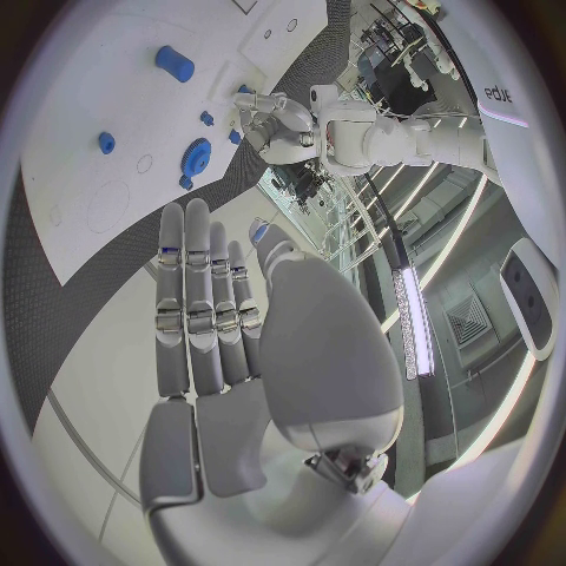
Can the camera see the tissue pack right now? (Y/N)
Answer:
N
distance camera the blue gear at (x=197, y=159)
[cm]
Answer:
21.6 centimeters
